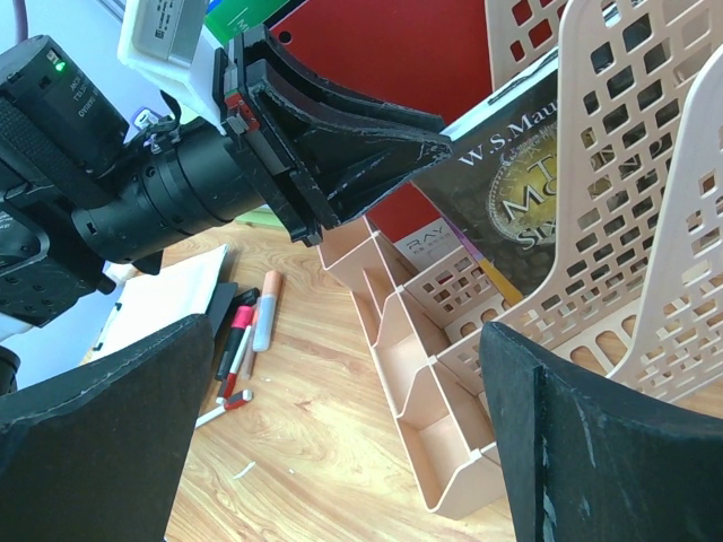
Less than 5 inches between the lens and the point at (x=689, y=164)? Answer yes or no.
no
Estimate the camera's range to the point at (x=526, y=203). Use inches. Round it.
13 inches
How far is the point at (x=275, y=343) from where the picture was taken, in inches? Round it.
25 inches
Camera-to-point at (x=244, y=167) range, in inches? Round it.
9 inches
